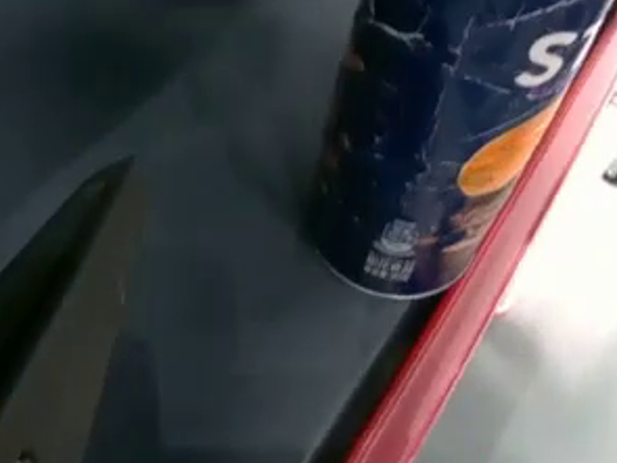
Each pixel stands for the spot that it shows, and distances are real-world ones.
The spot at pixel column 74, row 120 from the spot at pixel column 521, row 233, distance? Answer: ~18.9 centimeters.
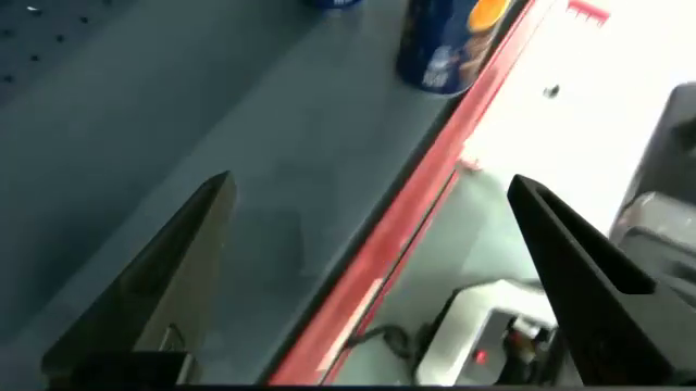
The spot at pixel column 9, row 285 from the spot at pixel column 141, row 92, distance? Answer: ~17.0 centimeters.
